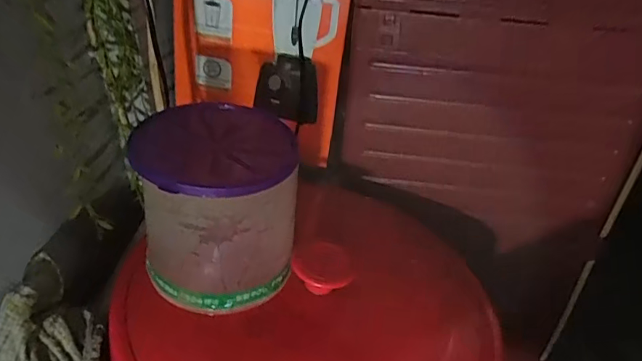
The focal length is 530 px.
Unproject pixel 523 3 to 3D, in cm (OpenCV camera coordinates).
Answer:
(22.3, -19.5, 57.7)

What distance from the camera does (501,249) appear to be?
791mm

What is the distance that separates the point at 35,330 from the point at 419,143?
0.47 m

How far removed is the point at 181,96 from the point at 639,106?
1.870 ft

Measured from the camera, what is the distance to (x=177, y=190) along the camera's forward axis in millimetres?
392

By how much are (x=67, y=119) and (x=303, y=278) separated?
28.4cm

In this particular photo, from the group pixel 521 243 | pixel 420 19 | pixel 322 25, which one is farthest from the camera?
pixel 521 243

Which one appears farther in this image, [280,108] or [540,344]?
[540,344]

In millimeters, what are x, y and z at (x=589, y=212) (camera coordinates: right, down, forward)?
(361, 42, 706)

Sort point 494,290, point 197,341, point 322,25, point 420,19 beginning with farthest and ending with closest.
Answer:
point 494,290 > point 322,25 > point 420,19 > point 197,341

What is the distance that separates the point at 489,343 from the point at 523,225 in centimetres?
29.6

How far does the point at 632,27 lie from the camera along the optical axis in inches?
21.99

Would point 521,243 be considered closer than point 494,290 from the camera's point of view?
Yes

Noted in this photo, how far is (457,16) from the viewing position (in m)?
0.58

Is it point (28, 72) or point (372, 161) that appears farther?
point (372, 161)

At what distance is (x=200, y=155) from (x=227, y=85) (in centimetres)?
29.5

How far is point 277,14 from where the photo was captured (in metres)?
0.67

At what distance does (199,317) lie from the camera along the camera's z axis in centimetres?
47.1

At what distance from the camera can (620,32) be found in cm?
56.0

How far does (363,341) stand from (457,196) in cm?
32.8

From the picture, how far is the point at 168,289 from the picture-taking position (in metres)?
0.47

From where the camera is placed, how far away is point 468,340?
1.632 feet

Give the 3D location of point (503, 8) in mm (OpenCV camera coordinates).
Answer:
(194, -183, 557)
